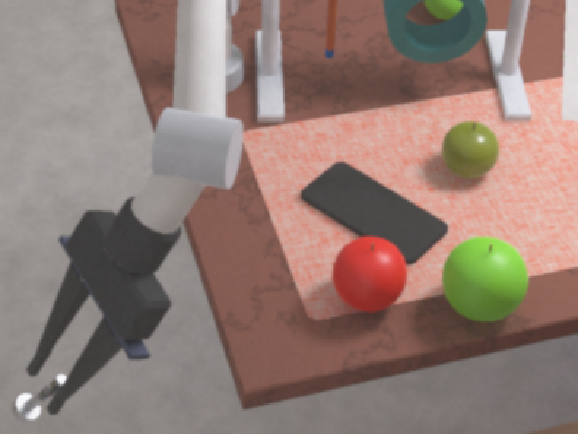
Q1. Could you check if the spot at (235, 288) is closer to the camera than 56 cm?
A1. no

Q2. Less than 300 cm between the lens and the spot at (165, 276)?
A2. yes

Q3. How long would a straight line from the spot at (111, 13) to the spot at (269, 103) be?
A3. 153 cm

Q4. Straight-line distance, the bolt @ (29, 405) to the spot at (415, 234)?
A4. 45 cm

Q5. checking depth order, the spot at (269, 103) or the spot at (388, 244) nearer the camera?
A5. the spot at (388, 244)

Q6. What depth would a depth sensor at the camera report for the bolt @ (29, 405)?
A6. 110 cm

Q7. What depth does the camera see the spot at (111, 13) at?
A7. 291 cm

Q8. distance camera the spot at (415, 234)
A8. 134 cm

